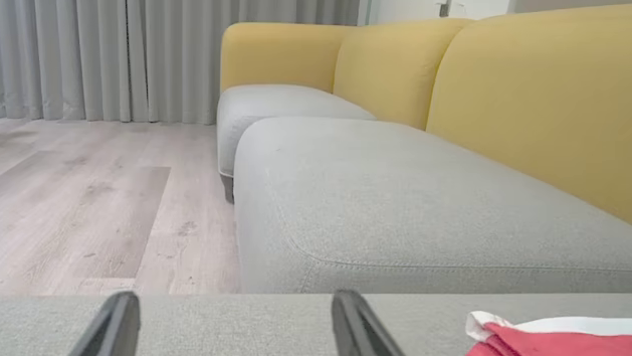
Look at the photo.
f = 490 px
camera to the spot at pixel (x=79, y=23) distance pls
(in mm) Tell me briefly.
The camera is separated from the spot at pixel (x=79, y=23) by 3263 millimeters.

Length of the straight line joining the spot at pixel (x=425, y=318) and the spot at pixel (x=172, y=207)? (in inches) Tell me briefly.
Going straight from the spot at pixel (x=425, y=318) to the spot at pixel (x=172, y=207) covers 57.9 inches.

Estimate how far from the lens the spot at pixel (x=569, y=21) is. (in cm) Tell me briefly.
The z-distance from the camera to the spot at pixel (x=569, y=21) is 118.0 centimeters.

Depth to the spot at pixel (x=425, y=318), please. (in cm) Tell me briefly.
The estimated depth of the spot at pixel (x=425, y=318) from the camera is 38.7 centimeters.

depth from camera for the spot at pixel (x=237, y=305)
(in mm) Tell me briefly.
From the lens, the spot at pixel (x=237, y=305) is about 384 millimeters away.

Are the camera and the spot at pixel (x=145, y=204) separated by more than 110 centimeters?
Yep.

